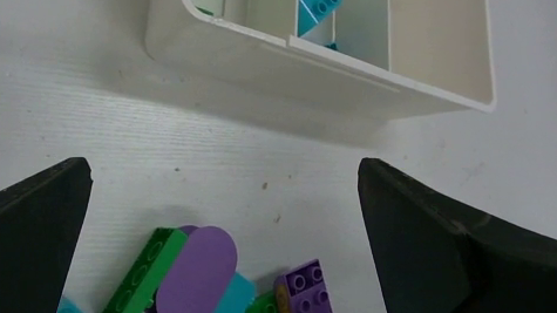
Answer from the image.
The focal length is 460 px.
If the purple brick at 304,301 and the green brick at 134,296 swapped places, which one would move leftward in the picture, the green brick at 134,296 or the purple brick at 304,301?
The purple brick.
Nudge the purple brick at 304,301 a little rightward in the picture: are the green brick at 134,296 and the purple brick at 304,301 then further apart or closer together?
Further apart.
